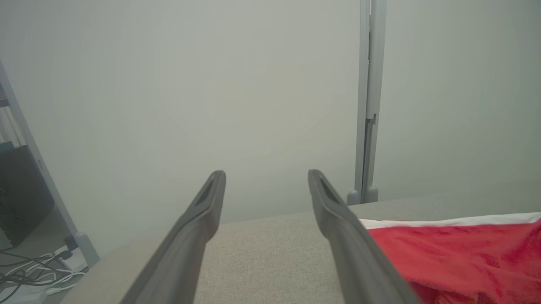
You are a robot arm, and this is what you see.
farther from viewpoint pixel [357, 31] vs pixel [483, 272] = pixel [357, 31]
farther from viewpoint pixel [422, 110] vs pixel [209, 83] = pixel [422, 110]
pixel [151, 114] range from camera = 561 millimetres
nearest pick (pixel [445, 62], pixel [156, 40]) = pixel [156, 40]
